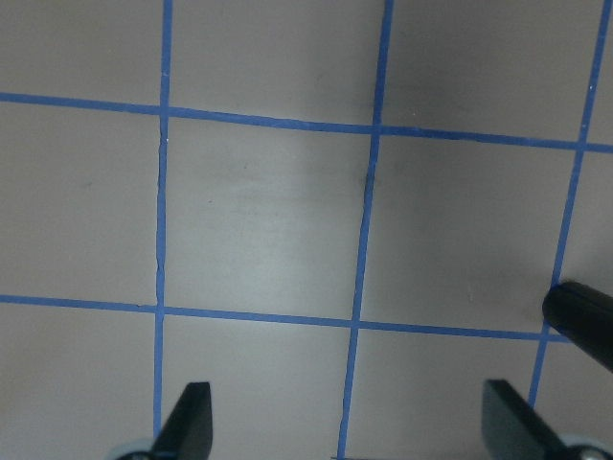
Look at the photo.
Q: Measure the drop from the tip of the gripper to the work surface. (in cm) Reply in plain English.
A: The drop is 37.6 cm.
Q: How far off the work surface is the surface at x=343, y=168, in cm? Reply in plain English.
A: It's 0.0 cm up.
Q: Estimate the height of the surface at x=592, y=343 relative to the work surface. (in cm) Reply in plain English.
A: It's 10.0 cm up.
